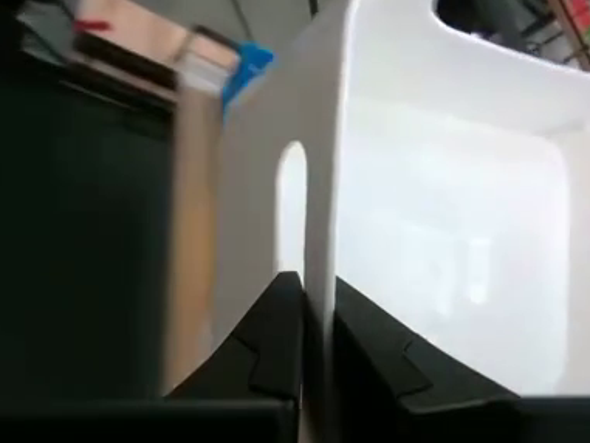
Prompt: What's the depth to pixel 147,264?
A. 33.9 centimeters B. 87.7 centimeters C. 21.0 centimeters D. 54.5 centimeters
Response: D

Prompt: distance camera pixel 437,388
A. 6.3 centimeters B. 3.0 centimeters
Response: A

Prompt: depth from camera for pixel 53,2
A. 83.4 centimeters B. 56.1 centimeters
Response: B

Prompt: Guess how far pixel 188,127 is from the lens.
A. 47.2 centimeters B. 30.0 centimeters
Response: A

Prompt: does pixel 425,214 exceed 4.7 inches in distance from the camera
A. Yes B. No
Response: A

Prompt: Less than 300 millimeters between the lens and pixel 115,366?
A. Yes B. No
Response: B

